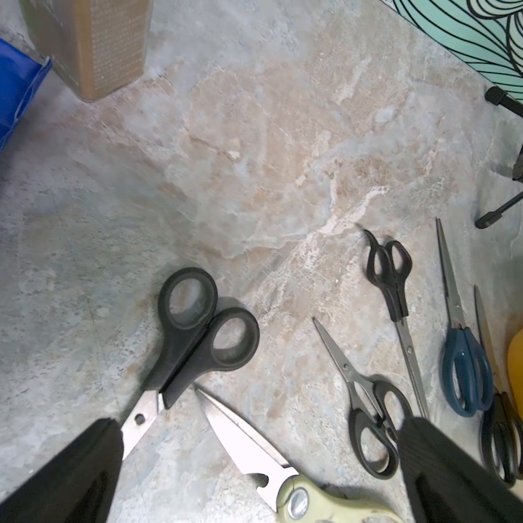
the small black scissors seen at [377, 422] lateral side relative to the gripper: Right
the large scissors seen at [191, 356] distance (gripper tips): 7.3 centimetres
the small black scissors seen at [377, 422] forward distance from tips along the approach axis: 8.3 centimetres
